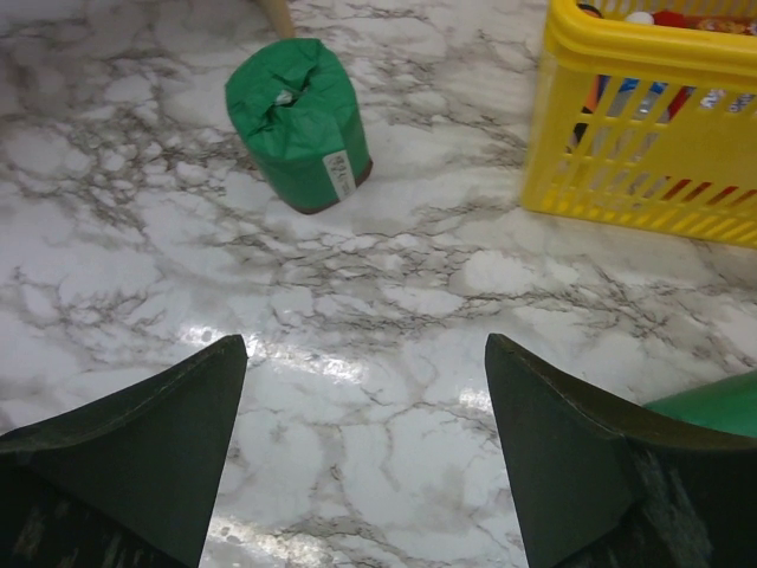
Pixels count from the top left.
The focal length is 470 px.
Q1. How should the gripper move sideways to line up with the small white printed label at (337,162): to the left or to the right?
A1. Left.

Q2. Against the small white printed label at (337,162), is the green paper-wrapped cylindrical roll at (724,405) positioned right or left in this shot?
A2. Right.

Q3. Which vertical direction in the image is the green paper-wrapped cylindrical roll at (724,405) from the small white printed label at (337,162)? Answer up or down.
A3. Down.

